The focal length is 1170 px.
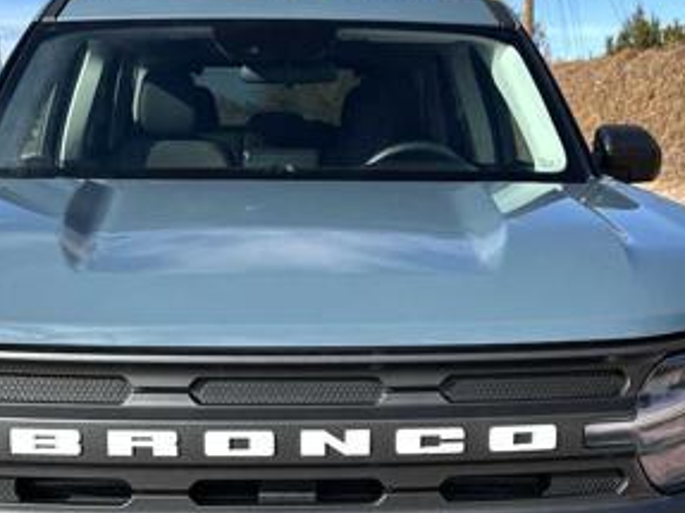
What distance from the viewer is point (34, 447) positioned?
6.09ft

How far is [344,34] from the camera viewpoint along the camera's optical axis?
12.0 ft

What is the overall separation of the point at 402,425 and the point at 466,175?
4.31 feet

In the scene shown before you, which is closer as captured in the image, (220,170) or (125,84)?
(220,170)

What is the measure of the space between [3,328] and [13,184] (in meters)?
1.06

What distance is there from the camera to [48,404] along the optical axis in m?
1.87

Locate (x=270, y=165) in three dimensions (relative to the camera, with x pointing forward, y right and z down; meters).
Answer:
(3.25, -0.20, -0.25)

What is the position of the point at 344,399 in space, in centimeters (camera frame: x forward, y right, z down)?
(190, 0, 23)

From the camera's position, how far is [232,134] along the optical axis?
3.42 metres

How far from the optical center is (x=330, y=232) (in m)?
2.30

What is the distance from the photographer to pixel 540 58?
3.61 metres

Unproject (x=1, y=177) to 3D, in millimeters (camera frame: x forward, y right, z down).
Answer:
(3019, -876, -201)

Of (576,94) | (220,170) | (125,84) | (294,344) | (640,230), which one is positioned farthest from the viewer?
(576,94)

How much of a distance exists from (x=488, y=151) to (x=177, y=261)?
157cm

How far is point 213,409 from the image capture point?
73.5 inches

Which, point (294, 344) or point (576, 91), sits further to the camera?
point (576, 91)

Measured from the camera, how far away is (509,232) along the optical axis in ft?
7.76

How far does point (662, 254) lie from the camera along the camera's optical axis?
2248 millimetres

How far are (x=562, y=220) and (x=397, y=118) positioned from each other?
3.56 ft

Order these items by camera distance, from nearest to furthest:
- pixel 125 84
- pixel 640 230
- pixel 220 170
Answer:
1. pixel 640 230
2. pixel 220 170
3. pixel 125 84

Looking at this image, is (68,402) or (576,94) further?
(576,94)

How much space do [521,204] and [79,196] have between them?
39.4 inches

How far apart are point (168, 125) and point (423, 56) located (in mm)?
824
